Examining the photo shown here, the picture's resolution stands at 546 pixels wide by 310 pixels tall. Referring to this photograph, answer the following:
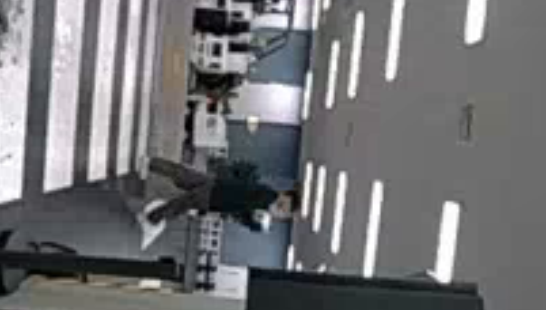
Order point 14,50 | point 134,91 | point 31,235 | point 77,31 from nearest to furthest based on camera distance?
1. point 14,50
2. point 31,235
3. point 77,31
4. point 134,91

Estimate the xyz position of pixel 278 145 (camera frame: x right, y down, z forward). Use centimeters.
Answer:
(8.1, -19.5, 1331.3)

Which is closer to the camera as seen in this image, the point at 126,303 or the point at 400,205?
the point at 126,303

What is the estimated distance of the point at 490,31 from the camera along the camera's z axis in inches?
169.00

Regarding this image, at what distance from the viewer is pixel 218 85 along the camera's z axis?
1045.7 centimetres

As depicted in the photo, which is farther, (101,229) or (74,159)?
(101,229)

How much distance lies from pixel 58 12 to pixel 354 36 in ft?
21.440

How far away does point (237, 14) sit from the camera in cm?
1026.1

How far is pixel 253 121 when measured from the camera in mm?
13153

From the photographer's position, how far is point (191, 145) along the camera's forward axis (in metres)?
9.670

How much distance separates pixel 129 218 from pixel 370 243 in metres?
2.729

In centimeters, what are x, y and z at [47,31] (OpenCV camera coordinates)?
(-121.6, -66.5, 311.1)

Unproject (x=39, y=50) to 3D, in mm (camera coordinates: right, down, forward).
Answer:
(-1224, -547, 3012)

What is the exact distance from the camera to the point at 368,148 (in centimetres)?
772.1

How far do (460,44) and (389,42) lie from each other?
230.4 centimetres

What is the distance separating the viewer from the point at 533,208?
332.9 centimetres

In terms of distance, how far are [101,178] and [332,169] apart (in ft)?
18.453

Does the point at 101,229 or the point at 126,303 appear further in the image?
the point at 101,229

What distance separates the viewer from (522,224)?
344.1 cm

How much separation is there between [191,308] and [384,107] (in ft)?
15.500

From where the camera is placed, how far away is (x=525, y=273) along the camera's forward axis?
3.313 m

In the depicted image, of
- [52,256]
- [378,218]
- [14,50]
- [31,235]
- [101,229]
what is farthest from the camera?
[378,218]

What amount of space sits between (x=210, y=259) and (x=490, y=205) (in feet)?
32.822
